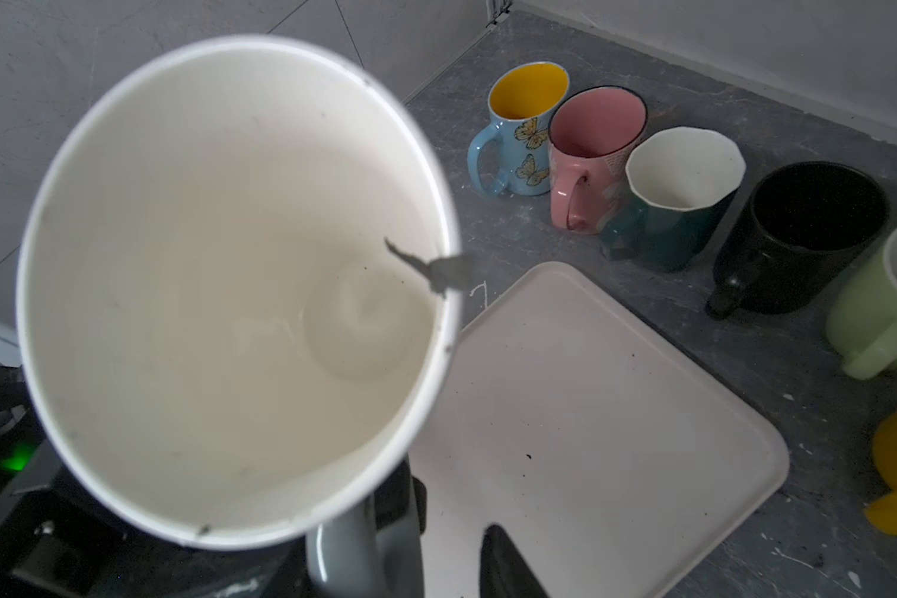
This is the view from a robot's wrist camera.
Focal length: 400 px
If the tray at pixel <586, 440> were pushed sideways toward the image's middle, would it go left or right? Left.
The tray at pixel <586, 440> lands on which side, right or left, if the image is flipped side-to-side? Left.
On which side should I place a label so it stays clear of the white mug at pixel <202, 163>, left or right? Right.
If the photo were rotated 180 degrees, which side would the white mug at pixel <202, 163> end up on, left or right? Right.
